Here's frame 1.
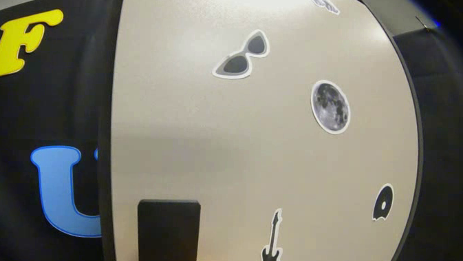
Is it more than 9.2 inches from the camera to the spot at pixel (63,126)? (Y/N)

Y.

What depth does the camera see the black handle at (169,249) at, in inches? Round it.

4 inches.

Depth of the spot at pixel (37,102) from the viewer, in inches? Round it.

19 inches.

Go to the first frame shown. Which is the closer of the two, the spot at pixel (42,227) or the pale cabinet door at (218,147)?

The pale cabinet door at (218,147).

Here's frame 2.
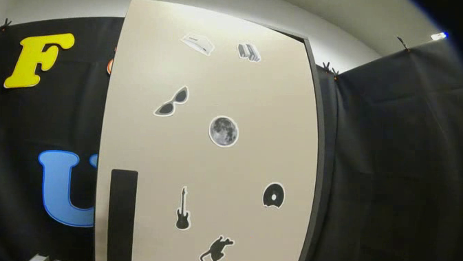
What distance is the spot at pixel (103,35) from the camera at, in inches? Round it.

33 inches.

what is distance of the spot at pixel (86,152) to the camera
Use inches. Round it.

27 inches.

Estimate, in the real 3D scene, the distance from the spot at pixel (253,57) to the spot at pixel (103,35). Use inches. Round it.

32 inches.

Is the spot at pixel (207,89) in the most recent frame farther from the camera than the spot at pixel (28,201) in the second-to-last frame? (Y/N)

N.

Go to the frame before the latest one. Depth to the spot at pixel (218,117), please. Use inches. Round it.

6 inches.

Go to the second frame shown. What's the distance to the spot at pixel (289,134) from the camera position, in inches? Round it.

16 inches.

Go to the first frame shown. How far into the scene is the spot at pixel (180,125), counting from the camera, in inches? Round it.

6 inches.

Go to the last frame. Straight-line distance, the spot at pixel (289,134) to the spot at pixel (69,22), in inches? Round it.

44 inches.

